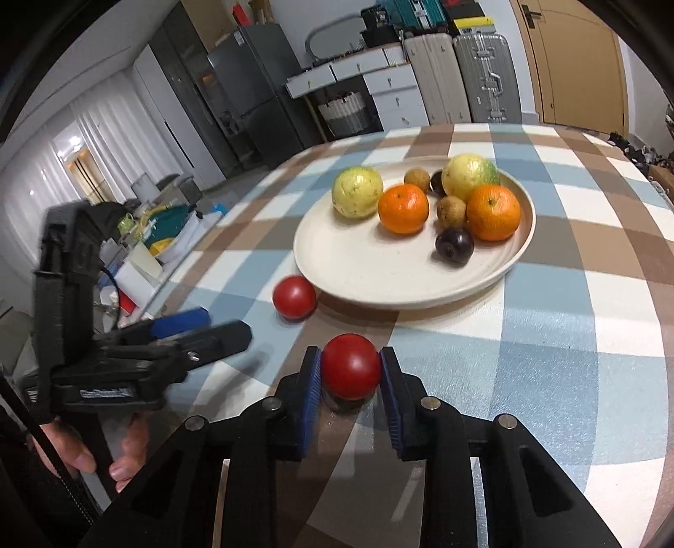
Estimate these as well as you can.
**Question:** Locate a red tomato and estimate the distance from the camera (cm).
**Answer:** (351, 366), 11.0 centimeters

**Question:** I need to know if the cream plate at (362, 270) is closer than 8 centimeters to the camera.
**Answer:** No.

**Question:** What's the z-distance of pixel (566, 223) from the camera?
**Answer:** Close to 15.7 centimeters.

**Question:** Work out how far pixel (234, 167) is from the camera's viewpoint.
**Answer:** Depth: 254.5 centimeters.

